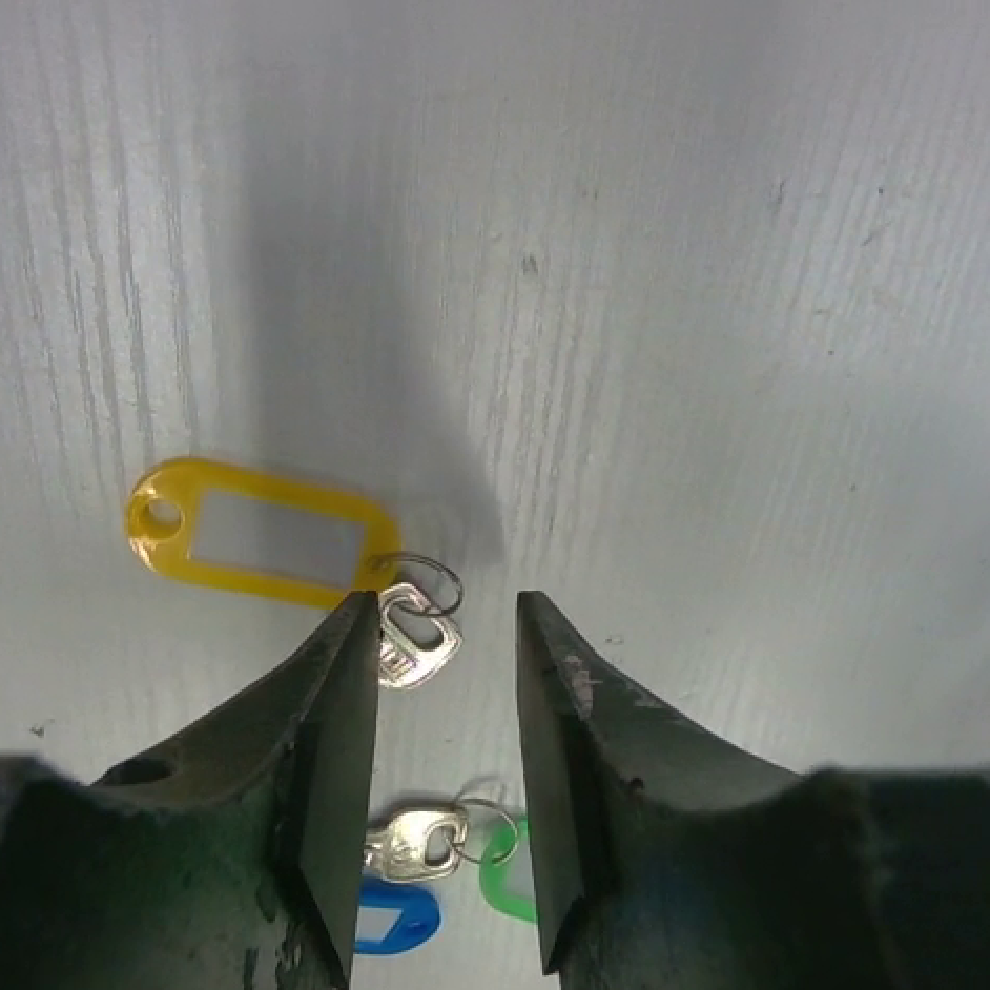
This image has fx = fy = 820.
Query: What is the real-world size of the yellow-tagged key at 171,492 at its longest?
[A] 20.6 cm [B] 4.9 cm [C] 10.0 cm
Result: B
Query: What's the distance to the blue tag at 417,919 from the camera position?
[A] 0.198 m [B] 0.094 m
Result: A
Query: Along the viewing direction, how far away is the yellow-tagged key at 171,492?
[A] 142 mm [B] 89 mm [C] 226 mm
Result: A
